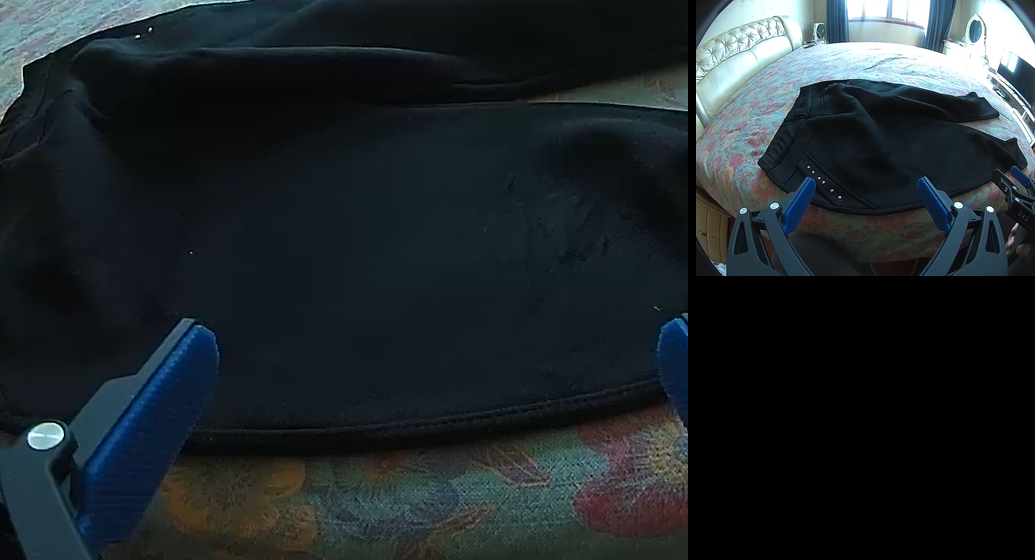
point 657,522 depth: 6.0 inches
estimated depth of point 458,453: 7.3 inches
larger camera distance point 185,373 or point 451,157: point 451,157
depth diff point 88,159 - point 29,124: -4.3 inches
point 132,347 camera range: 9.6 inches
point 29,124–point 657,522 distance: 20.4 inches
